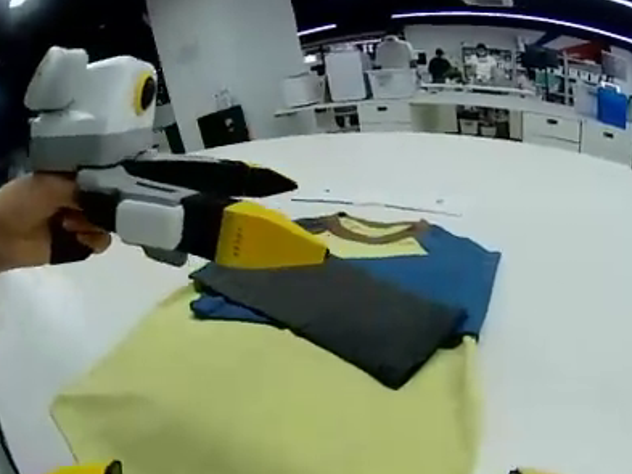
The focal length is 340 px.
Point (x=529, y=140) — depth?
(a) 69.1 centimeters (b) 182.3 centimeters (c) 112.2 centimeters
b
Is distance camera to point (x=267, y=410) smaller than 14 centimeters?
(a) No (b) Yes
a
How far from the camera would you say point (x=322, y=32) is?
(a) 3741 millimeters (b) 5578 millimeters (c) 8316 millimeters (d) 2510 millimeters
b
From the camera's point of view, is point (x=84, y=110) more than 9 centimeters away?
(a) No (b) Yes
b
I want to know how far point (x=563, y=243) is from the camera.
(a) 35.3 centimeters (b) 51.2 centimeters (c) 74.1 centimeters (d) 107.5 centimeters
a
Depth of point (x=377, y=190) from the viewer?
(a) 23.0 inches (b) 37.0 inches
a
